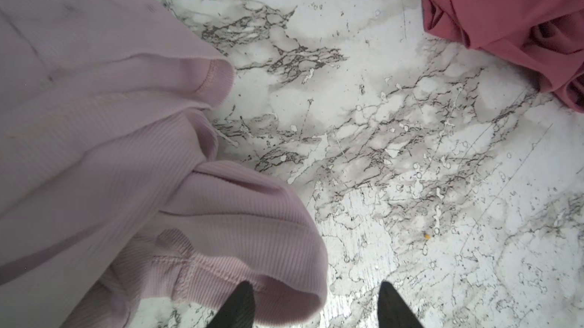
What vertical correction in the tool frame aligns the tool tip with the brighter pink cloth seen at x=555, y=3 (cm)?
Up by 10.0 centimeters.

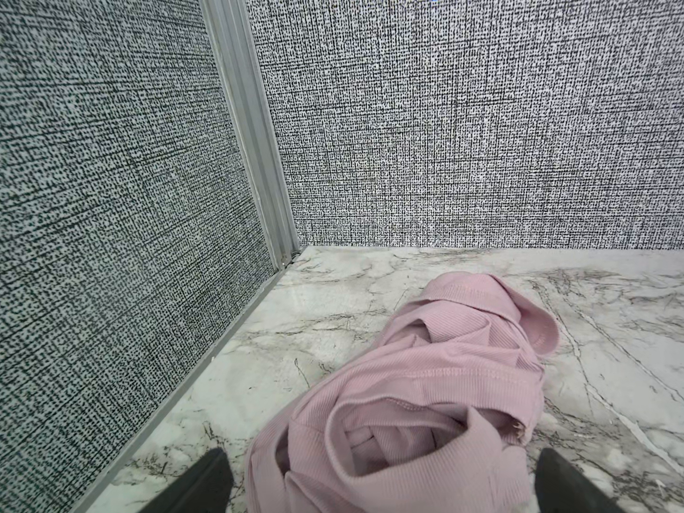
What vertical correction in the tool frame aligns the tool tip with the brighter pink cloth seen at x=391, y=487 (cm)?
Down by 6.2 centimeters.

